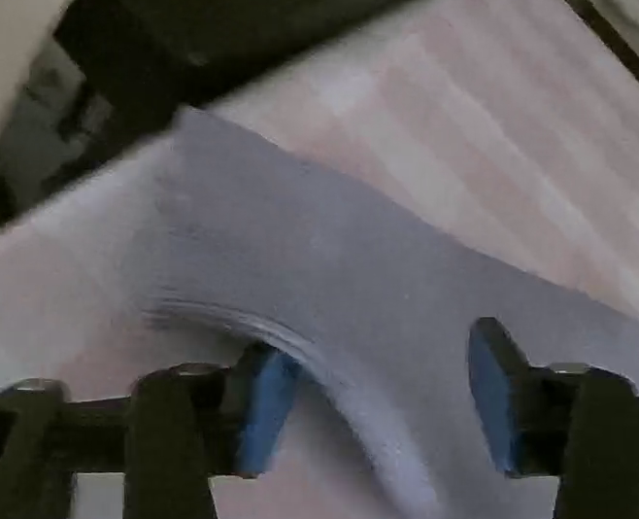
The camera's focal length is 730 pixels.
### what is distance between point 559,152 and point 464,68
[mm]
About 57 mm, straight-line.

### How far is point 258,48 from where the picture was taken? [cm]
Close to 20.9 cm.

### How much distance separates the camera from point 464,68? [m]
Looks like 0.289 m.

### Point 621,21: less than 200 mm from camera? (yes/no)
no

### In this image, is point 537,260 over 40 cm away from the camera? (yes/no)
no

